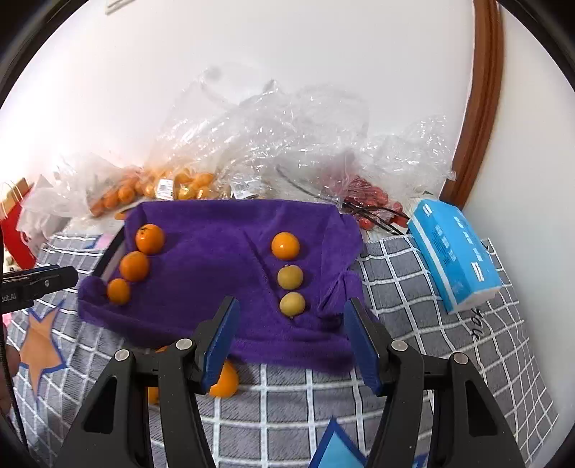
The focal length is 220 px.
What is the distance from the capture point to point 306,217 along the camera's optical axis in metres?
0.30

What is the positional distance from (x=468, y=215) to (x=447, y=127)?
222 millimetres

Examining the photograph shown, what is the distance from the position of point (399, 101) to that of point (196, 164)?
1.366 feet

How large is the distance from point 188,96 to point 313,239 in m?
0.30

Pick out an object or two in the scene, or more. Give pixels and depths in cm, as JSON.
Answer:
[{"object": "purple cloth", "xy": [223, 252], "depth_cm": 28.1}]

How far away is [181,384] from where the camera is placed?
52mm

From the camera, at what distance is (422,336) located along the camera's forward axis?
0.639ft

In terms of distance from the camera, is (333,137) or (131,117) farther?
(131,117)

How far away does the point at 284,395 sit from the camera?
167 mm

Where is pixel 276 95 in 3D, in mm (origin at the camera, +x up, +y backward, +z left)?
(247, -308, 25)

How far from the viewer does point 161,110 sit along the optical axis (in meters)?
0.34

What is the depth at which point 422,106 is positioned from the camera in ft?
1.11

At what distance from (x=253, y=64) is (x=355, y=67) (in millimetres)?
187

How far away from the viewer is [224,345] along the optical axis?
83 mm

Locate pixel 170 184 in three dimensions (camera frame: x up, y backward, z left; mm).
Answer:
(110, -352, 223)

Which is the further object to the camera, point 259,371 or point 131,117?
point 131,117

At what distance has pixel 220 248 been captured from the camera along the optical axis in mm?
285

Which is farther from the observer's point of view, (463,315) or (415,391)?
(463,315)
